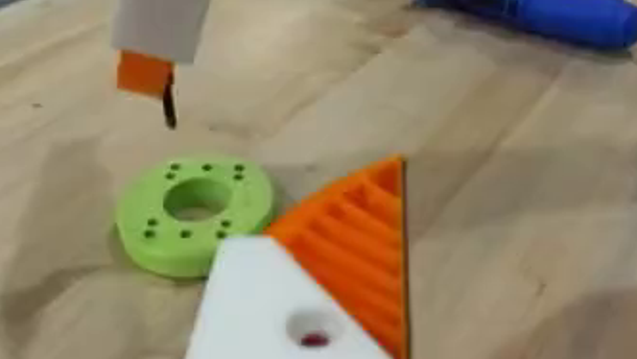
In this image, which is closer: point 277,164 or point 137,321?
a) point 137,321
b) point 277,164
a
Camera-to-point 93,223 range?
a) 29.7 cm
b) 42.9 cm
b
Range to point 384,37?
a) 59.7 cm
b) 35.3 cm
a
Camera distance of point 2,354?
a) 36.0 cm
b) 18.7 cm
a
What's the z-distance of point 112,58 from the camera?
a) 58.2 cm
b) 25.7 cm
c) 38.7 cm
d) 17.1 cm
a
